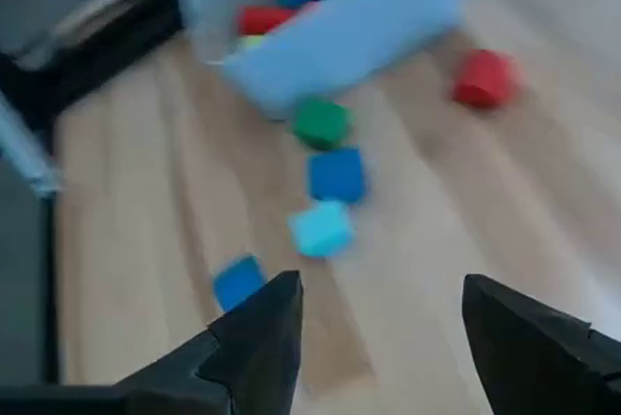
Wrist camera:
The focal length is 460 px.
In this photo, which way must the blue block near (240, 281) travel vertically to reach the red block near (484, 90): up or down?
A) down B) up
B) up
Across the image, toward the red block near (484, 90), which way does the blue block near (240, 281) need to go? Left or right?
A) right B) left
A) right
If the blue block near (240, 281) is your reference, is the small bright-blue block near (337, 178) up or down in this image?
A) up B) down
A) up
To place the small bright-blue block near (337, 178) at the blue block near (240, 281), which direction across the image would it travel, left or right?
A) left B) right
A) left
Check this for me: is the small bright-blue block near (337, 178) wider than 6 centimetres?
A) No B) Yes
A) No
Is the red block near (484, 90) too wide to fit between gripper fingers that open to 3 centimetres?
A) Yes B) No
A) Yes
